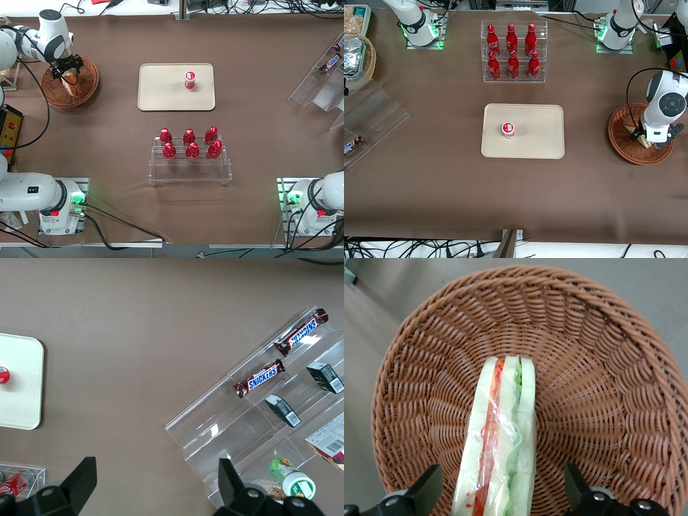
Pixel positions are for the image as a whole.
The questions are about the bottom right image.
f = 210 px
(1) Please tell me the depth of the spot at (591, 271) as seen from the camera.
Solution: 0.219 meters
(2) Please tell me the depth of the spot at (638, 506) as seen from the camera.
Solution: 0.094 meters
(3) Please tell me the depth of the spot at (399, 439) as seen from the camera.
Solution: 0.235 meters
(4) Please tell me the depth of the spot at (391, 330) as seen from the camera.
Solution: 0.281 meters
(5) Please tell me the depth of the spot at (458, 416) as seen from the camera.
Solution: 0.246 meters
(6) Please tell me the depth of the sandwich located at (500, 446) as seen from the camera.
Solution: 0.146 meters
